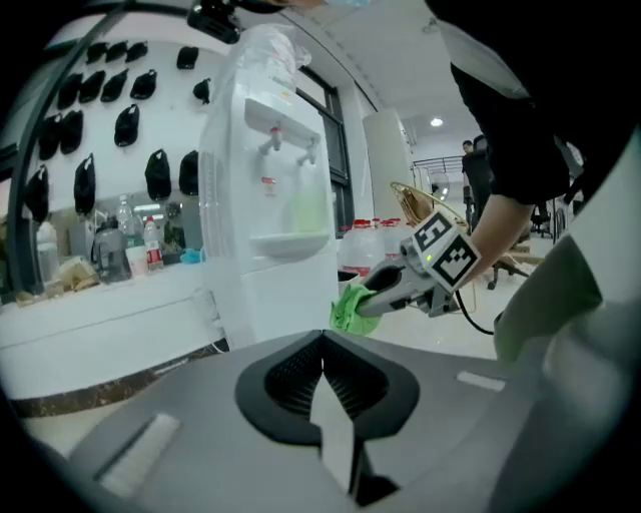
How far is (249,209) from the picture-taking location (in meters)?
0.265

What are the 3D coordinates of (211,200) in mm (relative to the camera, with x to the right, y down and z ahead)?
(-231, -121, 272)

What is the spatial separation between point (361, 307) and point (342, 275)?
0.626 meters

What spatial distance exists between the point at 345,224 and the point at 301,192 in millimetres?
1502

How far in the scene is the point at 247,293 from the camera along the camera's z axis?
0.241 m

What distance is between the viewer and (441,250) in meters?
0.141

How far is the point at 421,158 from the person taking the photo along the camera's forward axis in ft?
13.167

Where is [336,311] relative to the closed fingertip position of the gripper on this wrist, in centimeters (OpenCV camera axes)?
(1.8, 3.2, 11.9)

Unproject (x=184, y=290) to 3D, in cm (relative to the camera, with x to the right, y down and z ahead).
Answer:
(-43.1, 10.6, 38.1)

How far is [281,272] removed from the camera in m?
0.297

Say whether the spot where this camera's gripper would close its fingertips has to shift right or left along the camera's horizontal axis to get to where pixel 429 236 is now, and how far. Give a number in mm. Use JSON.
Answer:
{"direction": "right", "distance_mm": 132}

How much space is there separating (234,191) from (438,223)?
0.299 metres

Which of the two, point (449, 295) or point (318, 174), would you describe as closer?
point (449, 295)

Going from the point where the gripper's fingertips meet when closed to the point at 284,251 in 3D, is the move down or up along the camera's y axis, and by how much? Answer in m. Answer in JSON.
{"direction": "up", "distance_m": 0.063}

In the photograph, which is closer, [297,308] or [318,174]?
[297,308]

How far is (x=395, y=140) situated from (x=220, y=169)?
1.784 m

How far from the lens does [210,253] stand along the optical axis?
330 millimetres

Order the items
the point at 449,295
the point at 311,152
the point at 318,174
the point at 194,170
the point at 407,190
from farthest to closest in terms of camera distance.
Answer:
the point at 407,190
the point at 194,170
the point at 318,174
the point at 311,152
the point at 449,295

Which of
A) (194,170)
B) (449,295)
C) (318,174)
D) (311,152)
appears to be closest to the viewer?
(449,295)

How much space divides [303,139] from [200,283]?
0.536m

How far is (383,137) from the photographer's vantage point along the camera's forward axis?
1.329 m

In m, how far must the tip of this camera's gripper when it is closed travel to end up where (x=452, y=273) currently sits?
0.155

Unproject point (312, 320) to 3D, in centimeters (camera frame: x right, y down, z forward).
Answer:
(-1.8, 16.8, 38.3)

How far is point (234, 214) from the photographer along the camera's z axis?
21.6 cm

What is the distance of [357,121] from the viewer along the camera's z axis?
1.452 metres

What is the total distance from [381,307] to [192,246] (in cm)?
88.5

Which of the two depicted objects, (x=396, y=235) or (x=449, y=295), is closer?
(x=449, y=295)
